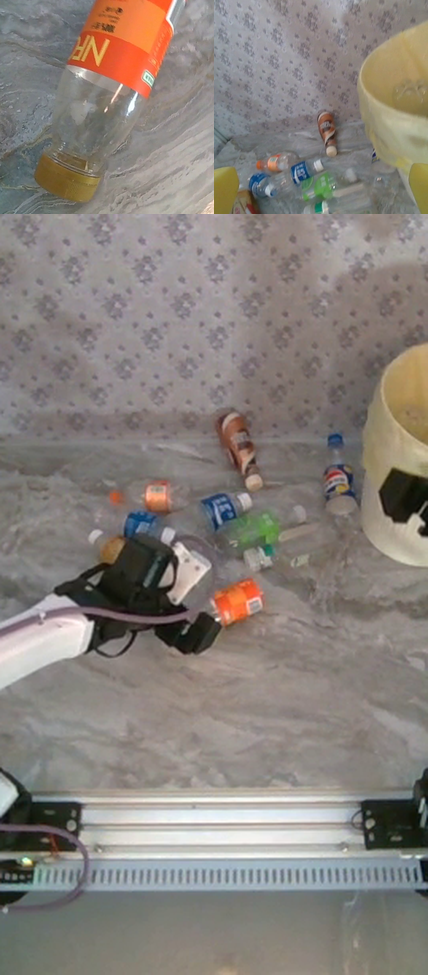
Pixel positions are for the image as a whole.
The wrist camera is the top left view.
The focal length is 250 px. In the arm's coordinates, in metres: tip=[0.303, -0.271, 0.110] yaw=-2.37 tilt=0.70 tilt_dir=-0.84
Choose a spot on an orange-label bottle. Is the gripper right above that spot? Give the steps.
Orange-label bottle: pixel (122, 43)
Spot straight below the gripper: (104, 167)
Offset right in the image ≈ 0.008 m
Offset up in the image ≈ 0.070 m
Image right, in the arm's axes = (cos(yaw), sin(yaw)) = (cos(-2.37), sin(-2.37)) = (-0.717, -0.697)
Image up, in the arm's axes = (-sin(yaw), cos(yaw)) = (0.697, -0.717)
Move = offset right * image right + offset up * image up = 0.008 * (-0.717, -0.697) + 0.070 * (0.697, -0.717) = (0.043, -0.056) m
Goal = tip + move = (0.303, -0.271) + (0.043, -0.056) = (0.346, -0.327) m
Distance to move = sqrt(0.043^2 + (-0.056)^2) = 0.071 m
Lined up (within 0.02 m)? 0.071 >= 0.02, so no
